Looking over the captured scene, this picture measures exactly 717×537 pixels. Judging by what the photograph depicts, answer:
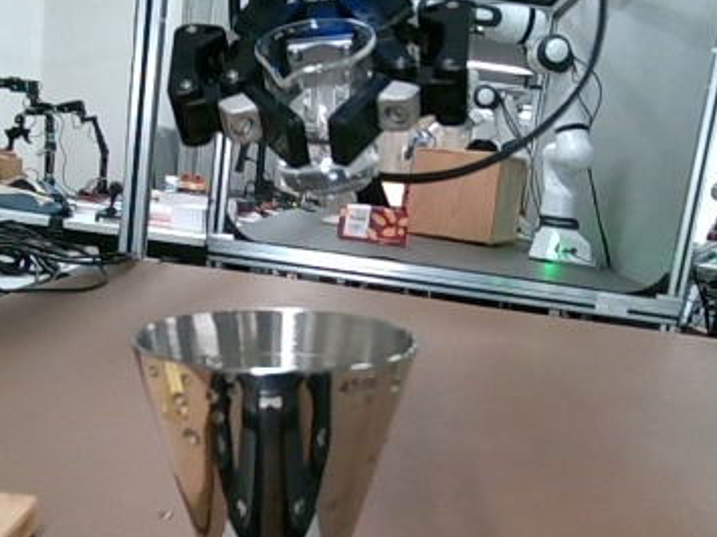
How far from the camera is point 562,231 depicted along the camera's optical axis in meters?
2.62

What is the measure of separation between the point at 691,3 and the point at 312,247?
1249mm

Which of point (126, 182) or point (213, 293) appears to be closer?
point (213, 293)

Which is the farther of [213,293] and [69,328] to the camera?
[213,293]

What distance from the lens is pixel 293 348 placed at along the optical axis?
0.16m

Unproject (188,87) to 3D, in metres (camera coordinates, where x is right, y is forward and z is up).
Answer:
(-0.085, 0.396, 0.089)

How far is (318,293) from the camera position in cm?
128.2

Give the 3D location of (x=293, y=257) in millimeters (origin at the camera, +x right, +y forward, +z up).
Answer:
(-164, 1976, 25)

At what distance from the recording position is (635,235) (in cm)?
242.6

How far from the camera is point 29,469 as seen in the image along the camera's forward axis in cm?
44.9

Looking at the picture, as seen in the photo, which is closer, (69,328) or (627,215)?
(69,328)

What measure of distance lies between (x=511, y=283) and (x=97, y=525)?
1679 mm

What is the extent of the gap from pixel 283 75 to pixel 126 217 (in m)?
1.06

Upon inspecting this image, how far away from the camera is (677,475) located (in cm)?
60.6

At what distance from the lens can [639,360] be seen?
3.584 ft

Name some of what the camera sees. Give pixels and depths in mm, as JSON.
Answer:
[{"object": "jigger", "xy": [275, 433], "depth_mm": 109}]

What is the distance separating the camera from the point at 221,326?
0.16m

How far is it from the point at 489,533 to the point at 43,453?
28.0 cm
